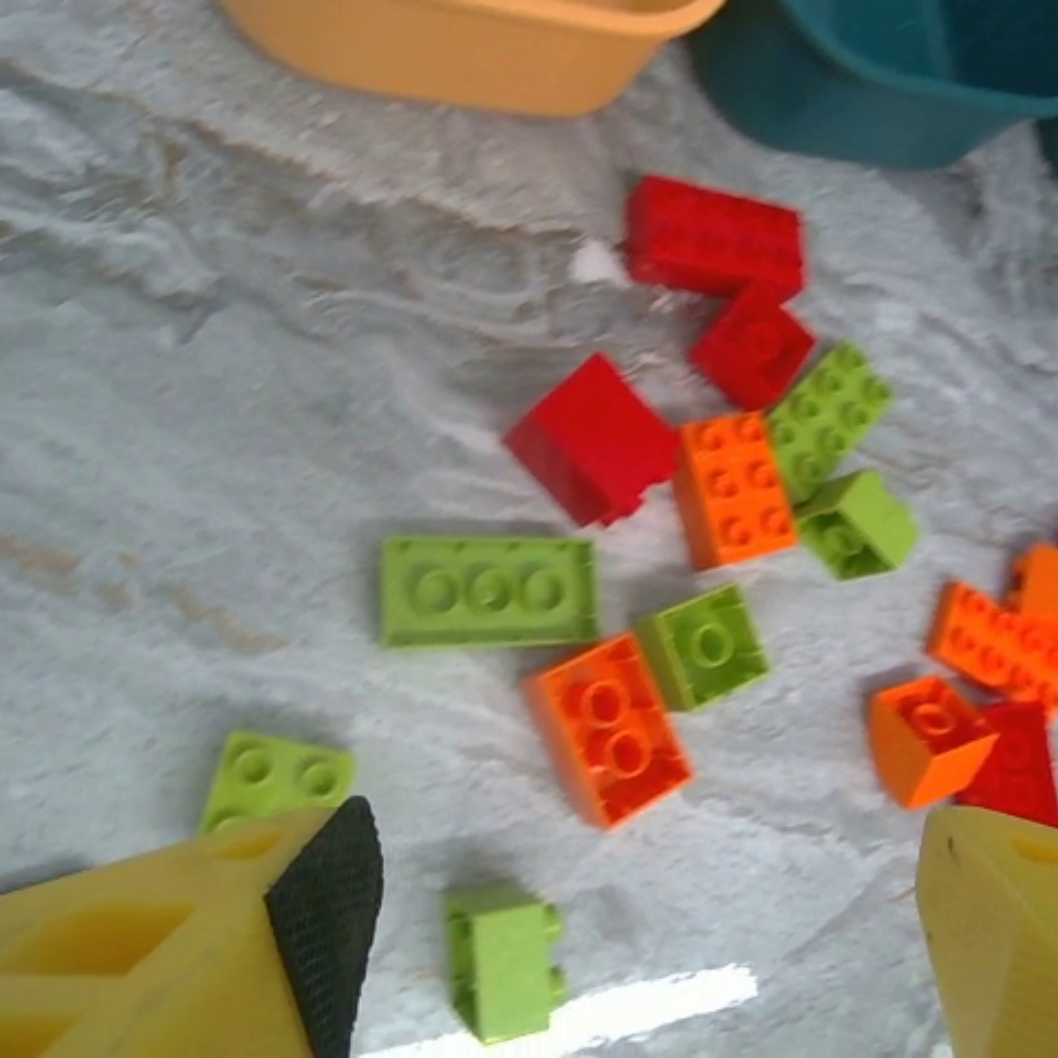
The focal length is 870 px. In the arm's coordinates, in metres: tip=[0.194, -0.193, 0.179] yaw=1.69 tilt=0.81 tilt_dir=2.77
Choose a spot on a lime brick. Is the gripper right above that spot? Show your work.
Lime brick: pixel (503, 959)
Where the gripper would land: (374, 789)
Error right in the image ≈ 0.029 m
Error up in the image ≈ -0.041 m
Image right, in the arm's axes = (cos(yaw), sin(yaw)) = (cos(1.69), sin(1.69)) = (-0.119, 0.993)
Image up, in the arm's axes = (-sin(yaw), cos(yaw)) = (-0.993, -0.119)
Move = error right × image right + error up × image up = 0.029 × (-0.119, 0.993) + (-0.041) × (-0.993, -0.119) = (0.037, 0.034) m
Target = tip + move = (0.194, -0.193) + (0.037, 0.034) = (0.231, -0.159) m
Length of the move = √(0.037² + 0.034²) = 0.050 m
Lined up (within 0.02 m)? 0.050 ≥ 0.02, so no
